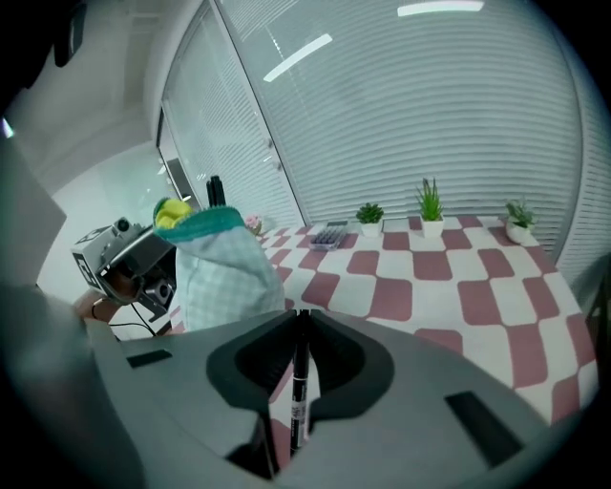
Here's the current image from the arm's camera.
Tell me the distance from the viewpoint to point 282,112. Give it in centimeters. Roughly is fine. 41 cm
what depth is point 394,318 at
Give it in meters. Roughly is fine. 0.18 m
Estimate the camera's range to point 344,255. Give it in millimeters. 354 mm
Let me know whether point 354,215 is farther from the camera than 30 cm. Yep
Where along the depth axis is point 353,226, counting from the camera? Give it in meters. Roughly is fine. 0.46 m
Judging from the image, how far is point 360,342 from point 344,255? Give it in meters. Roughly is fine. 0.30 m
